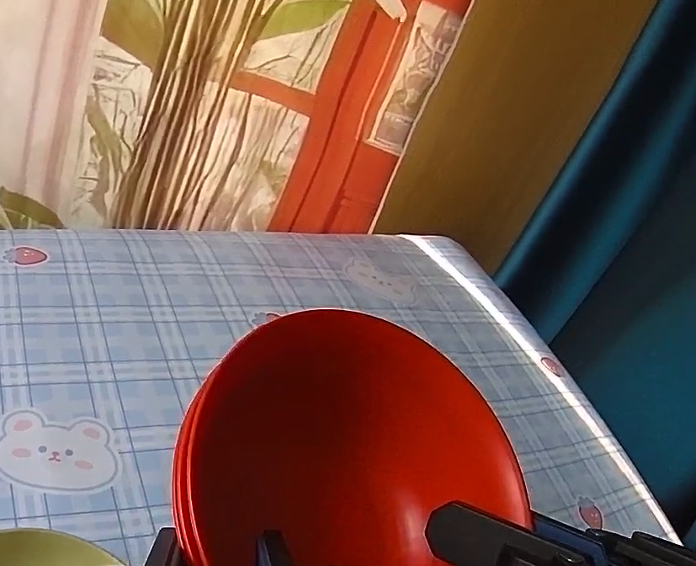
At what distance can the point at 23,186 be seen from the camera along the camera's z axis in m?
0.462

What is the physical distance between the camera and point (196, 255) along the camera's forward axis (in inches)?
17.80

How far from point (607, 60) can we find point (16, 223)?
0.593 meters

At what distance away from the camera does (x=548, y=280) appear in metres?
0.724

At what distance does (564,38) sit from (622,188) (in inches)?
6.94

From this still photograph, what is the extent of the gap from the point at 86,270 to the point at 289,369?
0.251 meters

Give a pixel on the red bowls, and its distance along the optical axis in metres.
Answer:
(346, 449), 0.203 metres

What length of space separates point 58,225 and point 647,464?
54.8cm

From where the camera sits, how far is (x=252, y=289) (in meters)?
0.444

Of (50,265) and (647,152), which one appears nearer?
(50,265)

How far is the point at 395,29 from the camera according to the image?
49.4 centimetres

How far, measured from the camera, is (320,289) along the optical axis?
477 mm

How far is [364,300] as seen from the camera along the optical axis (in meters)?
0.489

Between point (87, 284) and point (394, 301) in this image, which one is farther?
point (394, 301)

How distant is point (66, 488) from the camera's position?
259 mm

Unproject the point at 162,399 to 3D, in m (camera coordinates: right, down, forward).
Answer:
(-0.099, 0.062, 0.327)

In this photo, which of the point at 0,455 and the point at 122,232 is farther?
the point at 122,232

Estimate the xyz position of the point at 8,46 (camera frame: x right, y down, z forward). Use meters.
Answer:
(-0.230, -0.181, 0.385)
